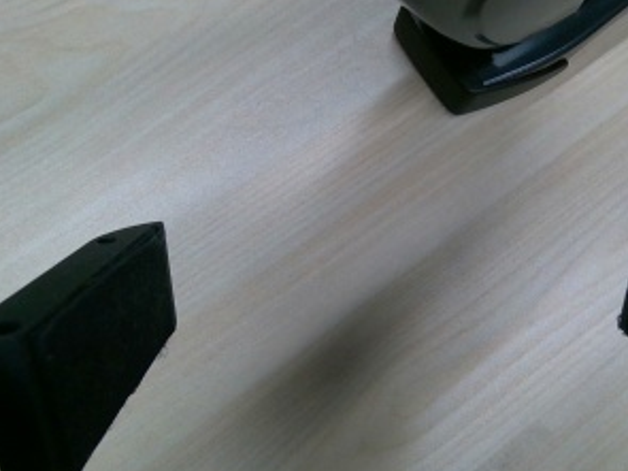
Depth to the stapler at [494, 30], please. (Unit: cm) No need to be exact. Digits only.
11
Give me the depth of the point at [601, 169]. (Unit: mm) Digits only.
160
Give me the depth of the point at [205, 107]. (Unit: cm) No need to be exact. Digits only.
17
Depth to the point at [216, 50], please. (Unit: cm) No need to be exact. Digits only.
17
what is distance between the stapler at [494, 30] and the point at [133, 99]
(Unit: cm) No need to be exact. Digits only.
12
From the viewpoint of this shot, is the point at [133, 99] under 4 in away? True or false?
False
